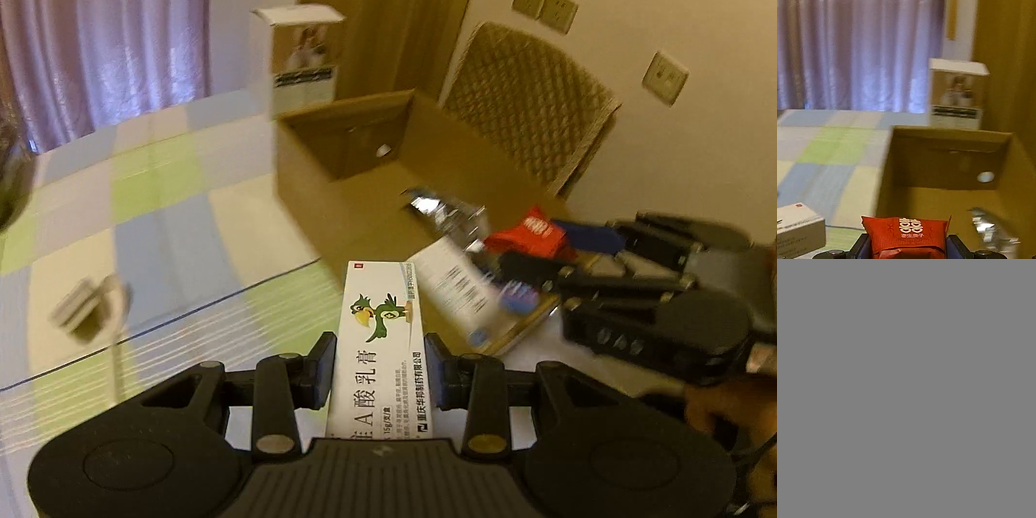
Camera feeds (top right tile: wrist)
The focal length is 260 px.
[request] please estimate depth for the cardboard box at (x=947, y=148)
[reply] 18.0 in
[request] I want the one farther from the camera, pixel (x=884, y=169) or the red packet at (x=908, y=248).
[reply] pixel (x=884, y=169)
[request] Depth estimate for pixel (x=928, y=32), please.
[reply] 58.2 in
[request] From the camera, how far is pixel (x=859, y=193)?
[reply] 19.1 in
[request] Verify: pixel (x=892, y=99) has smaller depth from the camera than pixel (x=882, y=198).
[reply] no
[request] Give me the range from the camera to pixel (x=862, y=40).
[reply] 60.9 in
[request] Looking at this photo, what's the depth of pixel (x=1010, y=226)?
[reply] 15.8 in
